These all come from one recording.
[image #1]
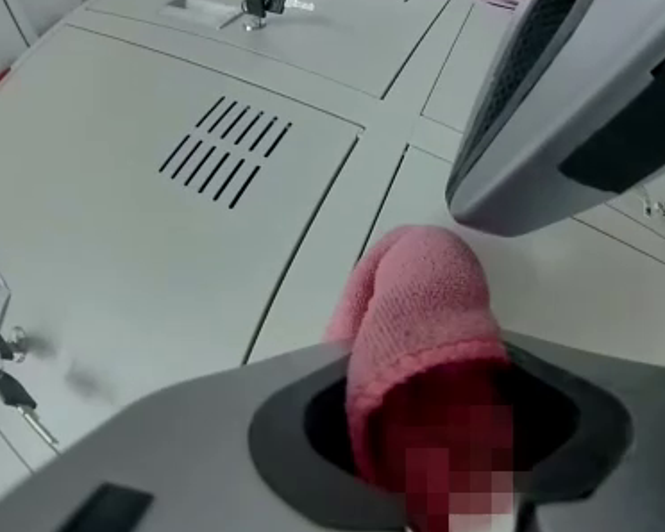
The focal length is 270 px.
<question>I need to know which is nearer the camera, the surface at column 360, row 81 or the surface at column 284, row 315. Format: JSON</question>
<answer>{"estimate": "surface at column 284, row 315"}</answer>
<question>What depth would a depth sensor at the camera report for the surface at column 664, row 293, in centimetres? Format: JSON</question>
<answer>{"estimate_cm": 12.1}</answer>
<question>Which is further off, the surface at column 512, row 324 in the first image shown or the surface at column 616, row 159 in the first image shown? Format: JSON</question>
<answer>{"estimate": "surface at column 512, row 324 in the first image shown"}</answer>
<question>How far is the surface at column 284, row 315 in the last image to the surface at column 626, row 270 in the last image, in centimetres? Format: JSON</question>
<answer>{"estimate_cm": 23.9}</answer>
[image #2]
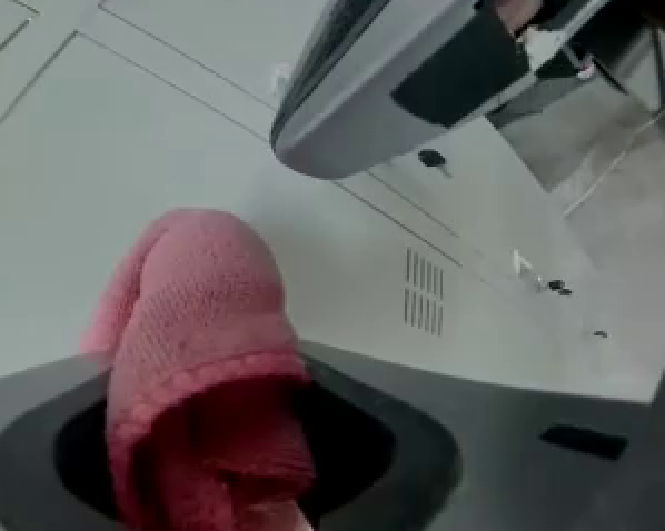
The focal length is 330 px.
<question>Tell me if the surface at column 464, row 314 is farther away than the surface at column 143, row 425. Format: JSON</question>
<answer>{"estimate": true}</answer>
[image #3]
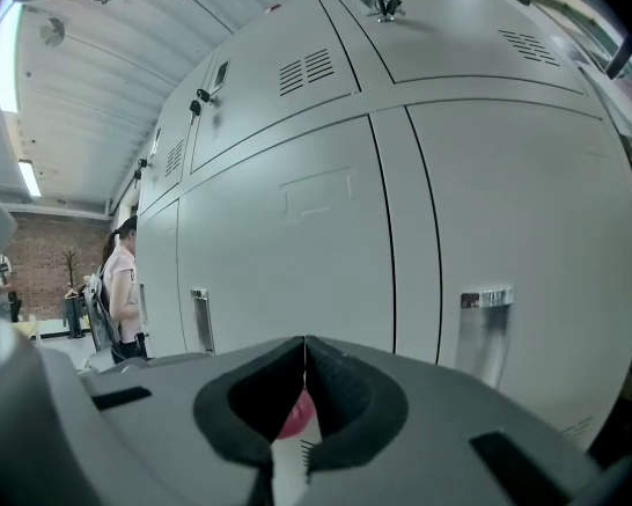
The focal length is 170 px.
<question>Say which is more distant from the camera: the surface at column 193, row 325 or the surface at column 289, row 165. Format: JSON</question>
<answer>{"estimate": "surface at column 193, row 325"}</answer>
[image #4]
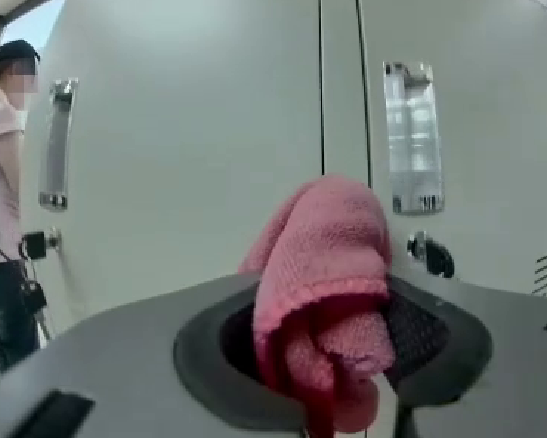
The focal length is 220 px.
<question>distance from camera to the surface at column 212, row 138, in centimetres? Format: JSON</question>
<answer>{"estimate_cm": 13.7}</answer>
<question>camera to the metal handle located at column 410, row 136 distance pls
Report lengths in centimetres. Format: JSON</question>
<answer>{"estimate_cm": 12.4}</answer>
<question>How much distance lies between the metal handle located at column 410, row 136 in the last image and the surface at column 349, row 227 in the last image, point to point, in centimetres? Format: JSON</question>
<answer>{"estimate_cm": 8.8}</answer>
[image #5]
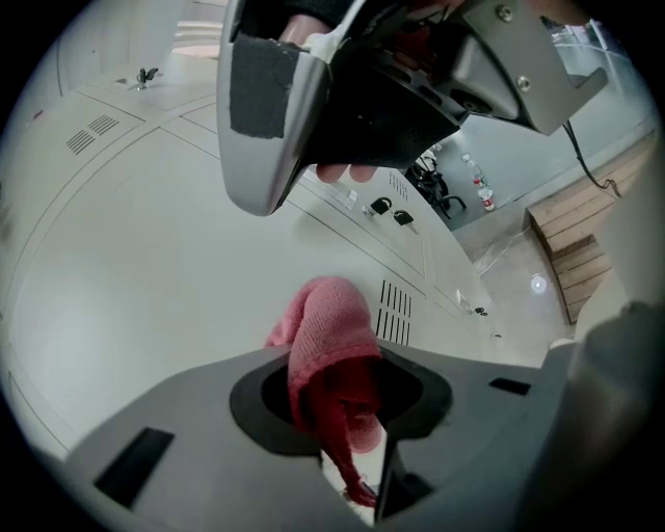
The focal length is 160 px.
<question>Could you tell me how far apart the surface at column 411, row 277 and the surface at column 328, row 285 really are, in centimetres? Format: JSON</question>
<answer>{"estimate_cm": 15.6}</answer>
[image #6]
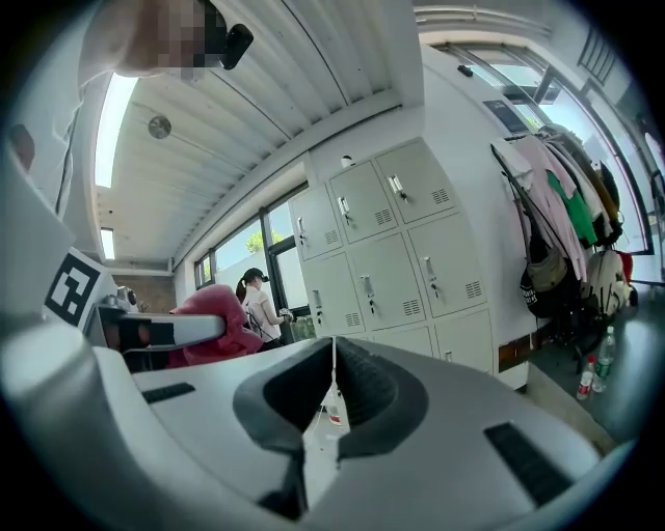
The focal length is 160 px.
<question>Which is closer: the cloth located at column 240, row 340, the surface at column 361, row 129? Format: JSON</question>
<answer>{"estimate": "cloth located at column 240, row 340"}</answer>
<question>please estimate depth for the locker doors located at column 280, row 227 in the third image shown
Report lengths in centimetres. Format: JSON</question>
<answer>{"estimate_cm": 14.9}</answer>
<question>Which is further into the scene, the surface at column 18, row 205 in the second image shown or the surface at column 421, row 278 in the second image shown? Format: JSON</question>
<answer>{"estimate": "surface at column 421, row 278 in the second image shown"}</answer>
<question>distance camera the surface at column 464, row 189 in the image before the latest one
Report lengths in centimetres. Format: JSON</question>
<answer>{"estimate_cm": 92.3}</answer>
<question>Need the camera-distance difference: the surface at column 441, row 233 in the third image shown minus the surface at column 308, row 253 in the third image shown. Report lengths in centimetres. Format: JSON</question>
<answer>{"estimate_cm": -3.6}</answer>
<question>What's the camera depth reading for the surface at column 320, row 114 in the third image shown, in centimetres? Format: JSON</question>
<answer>{"estimate_cm": 13.7}</answer>
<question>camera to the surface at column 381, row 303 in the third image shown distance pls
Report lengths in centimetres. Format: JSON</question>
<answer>{"estimate_cm": 11.6}</answer>
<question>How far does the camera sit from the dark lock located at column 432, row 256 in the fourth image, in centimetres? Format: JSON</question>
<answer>{"estimate_cm": 13.1}</answer>
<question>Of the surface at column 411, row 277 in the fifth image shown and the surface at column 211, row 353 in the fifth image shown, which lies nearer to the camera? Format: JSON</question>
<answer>{"estimate": "surface at column 211, row 353 in the fifth image shown"}</answer>
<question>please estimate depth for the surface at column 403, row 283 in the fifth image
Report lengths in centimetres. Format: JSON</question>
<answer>{"estimate_cm": 19.8}</answer>
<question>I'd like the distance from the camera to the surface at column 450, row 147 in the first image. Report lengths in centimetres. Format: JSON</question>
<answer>{"estimate_cm": 15.5}</answer>
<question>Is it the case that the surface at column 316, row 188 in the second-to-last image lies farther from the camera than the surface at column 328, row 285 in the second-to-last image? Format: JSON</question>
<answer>{"estimate": true}</answer>
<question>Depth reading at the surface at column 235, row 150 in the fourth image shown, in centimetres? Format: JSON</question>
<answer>{"estimate_cm": 13.7}</answer>
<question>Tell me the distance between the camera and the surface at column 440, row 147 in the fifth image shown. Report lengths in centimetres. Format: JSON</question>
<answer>{"estimate_cm": 133.2}</answer>
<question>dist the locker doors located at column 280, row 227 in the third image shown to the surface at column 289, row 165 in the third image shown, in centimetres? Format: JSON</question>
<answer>{"estimate_cm": 5.8}</answer>
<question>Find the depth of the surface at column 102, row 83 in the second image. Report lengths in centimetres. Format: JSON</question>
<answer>{"estimate_cm": 14.3}</answer>
